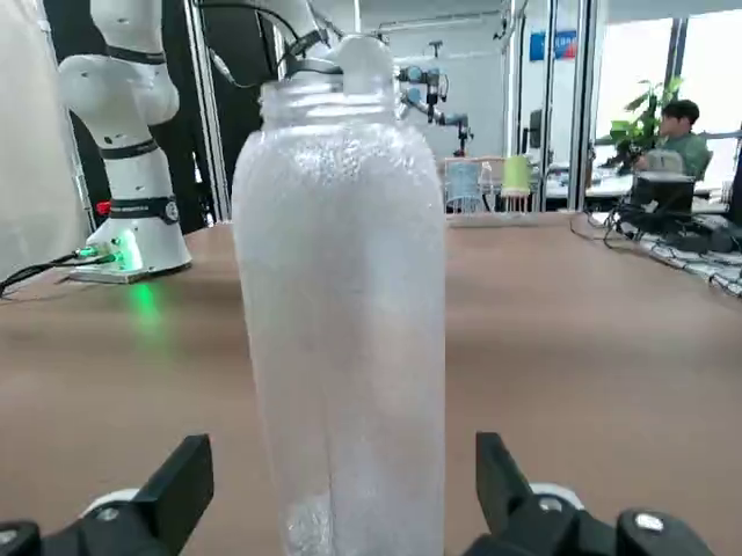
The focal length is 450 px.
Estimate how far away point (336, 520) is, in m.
0.192
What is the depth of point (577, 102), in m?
1.259
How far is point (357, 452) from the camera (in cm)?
18.3
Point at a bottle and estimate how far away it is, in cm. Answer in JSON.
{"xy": [339, 211], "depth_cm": 15.4}
